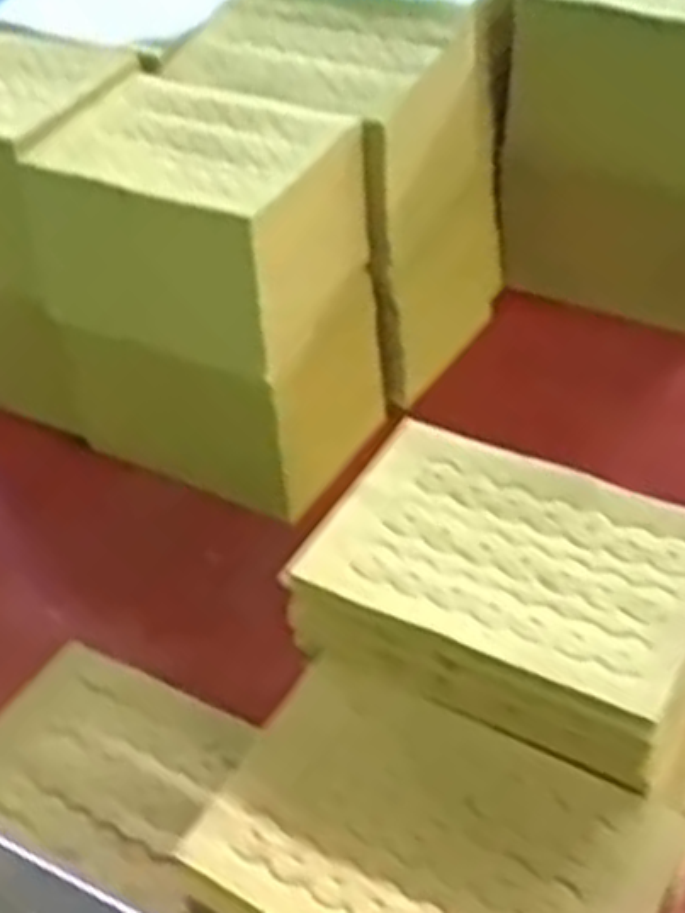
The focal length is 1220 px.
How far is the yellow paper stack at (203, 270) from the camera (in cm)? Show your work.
Opposite edges: (209, 88), (209, 492)
True size ≈ 24.8 cm
Size in the image = 492 - 88 = 404 px
Distance = focal length * true size / size in the image = 1220 * 24.8 / 404 = 74.9 cm
